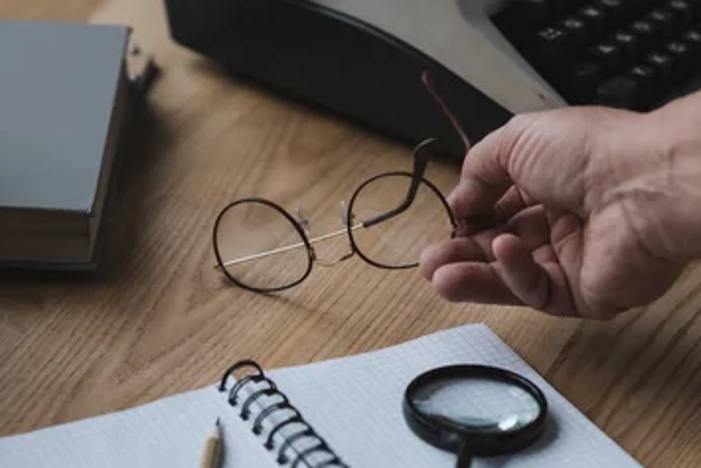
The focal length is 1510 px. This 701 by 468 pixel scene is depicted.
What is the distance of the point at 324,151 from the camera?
1.26m

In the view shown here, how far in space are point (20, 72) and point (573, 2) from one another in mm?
449

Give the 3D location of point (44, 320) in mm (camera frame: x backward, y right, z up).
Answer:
(-1070, -216, -61)

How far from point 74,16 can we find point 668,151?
67cm

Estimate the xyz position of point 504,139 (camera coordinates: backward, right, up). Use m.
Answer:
(-1.07, 0.11, 0.07)

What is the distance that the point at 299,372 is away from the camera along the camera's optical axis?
3.28ft

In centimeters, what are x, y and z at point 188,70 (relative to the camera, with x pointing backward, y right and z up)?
(-137, -15, 15)

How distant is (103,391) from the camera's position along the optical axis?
3.29 feet

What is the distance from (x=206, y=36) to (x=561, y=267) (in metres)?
0.44

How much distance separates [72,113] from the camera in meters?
1.17

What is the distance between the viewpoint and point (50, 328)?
1063mm

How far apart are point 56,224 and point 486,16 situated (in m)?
0.37

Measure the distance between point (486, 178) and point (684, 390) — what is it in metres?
0.21

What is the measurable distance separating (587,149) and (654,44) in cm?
25

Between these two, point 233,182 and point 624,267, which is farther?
point 233,182

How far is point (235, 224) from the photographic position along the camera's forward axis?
118cm

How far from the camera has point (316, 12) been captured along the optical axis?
1249 millimetres

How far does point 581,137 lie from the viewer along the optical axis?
1.03m

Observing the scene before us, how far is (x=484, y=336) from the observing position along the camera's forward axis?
1.04 meters

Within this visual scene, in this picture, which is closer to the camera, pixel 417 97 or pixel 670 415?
pixel 670 415
